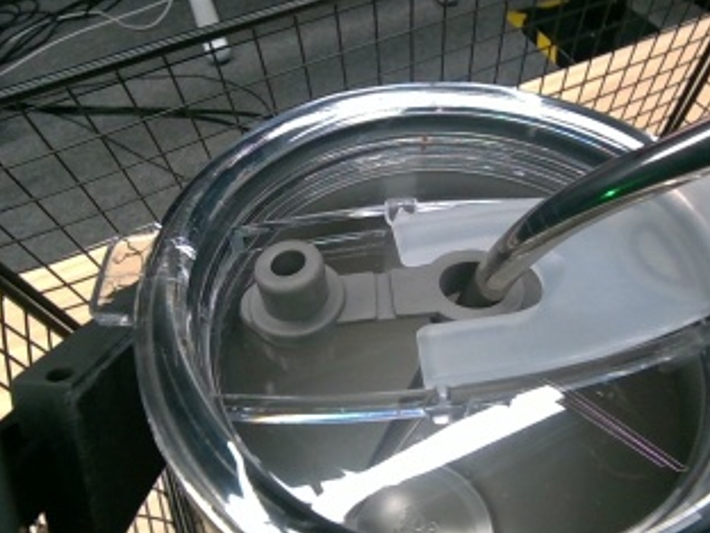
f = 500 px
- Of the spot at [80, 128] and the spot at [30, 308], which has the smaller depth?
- the spot at [30, 308]
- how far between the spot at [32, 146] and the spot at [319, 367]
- 5.1 feet
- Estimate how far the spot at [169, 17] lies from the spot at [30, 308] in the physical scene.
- 5.8 feet
